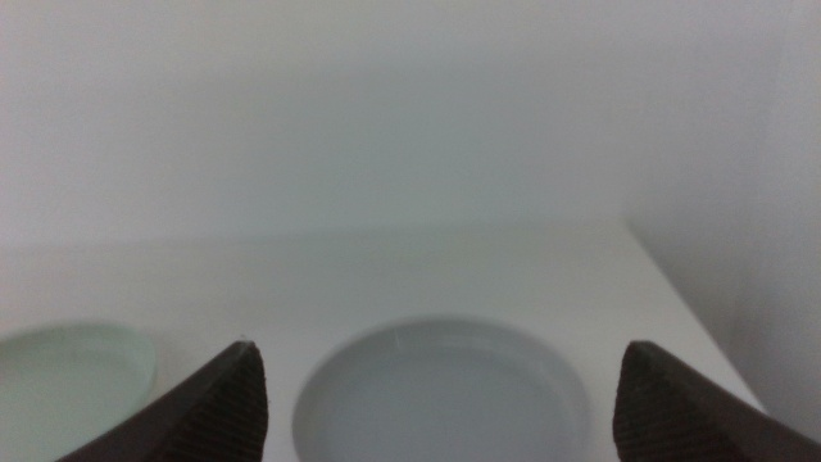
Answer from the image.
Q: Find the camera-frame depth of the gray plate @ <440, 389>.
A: about 40.5 centimetres
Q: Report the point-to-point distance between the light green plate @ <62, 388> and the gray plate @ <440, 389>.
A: about 28.0 centimetres
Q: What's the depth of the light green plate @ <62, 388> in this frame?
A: about 43.1 centimetres
